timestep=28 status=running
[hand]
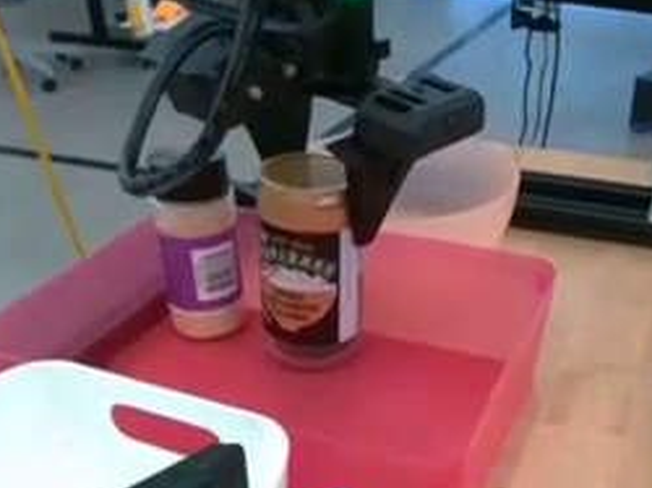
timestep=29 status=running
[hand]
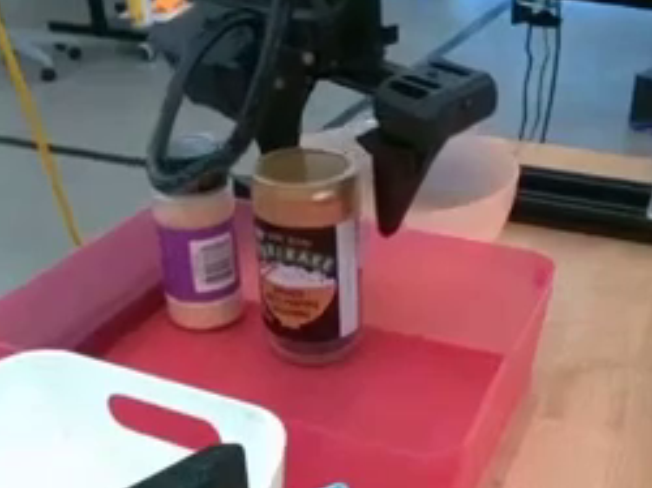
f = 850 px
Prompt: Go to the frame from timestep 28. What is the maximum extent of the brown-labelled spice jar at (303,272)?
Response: 11.5 centimeters

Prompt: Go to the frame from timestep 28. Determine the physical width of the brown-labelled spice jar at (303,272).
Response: 5.3 centimeters

